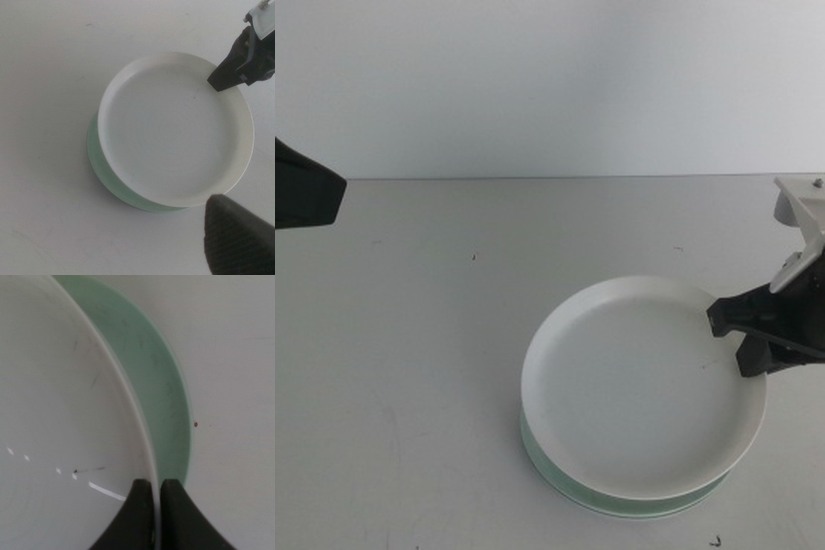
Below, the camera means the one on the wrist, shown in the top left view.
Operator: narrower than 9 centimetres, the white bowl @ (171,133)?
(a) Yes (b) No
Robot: (b)
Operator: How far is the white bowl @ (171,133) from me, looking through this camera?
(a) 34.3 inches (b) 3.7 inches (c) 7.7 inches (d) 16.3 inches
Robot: (d)
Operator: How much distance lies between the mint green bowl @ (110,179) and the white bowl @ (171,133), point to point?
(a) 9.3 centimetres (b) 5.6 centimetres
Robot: (a)
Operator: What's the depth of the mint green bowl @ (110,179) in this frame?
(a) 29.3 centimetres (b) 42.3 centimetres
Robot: (b)
